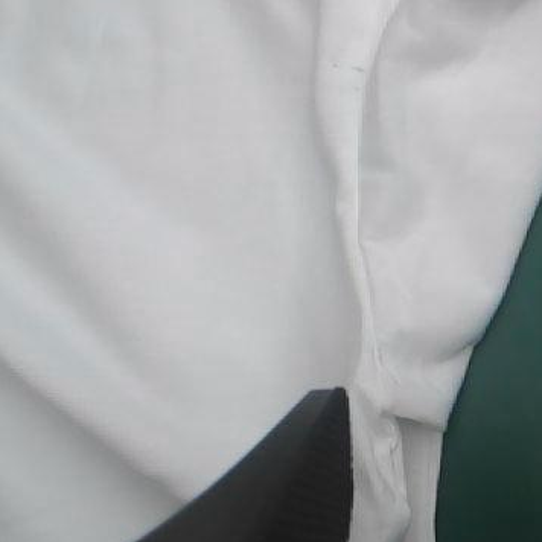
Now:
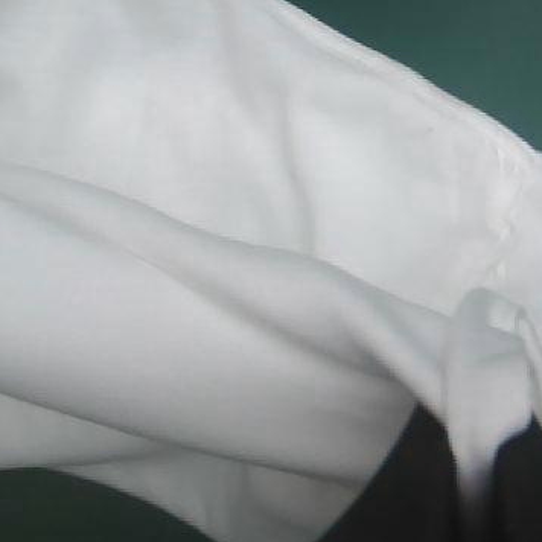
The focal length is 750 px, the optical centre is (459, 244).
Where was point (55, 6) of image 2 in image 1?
out of view
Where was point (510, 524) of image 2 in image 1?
on the gripper
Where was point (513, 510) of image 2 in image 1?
on the gripper
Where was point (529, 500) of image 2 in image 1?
on the gripper
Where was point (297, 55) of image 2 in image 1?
out of view
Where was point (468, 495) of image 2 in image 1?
on the gripper
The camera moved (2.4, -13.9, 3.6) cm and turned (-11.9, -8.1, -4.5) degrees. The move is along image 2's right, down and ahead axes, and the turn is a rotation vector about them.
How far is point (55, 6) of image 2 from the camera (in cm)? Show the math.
Same point in image 1: out of view, so can't triangulate
Estimated depth ≈ 24.5 cm
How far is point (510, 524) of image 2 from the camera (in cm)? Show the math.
Same point in image 1: it moves with the camera, so can't triangulate
Estimated depth ≈ 8.1 cm
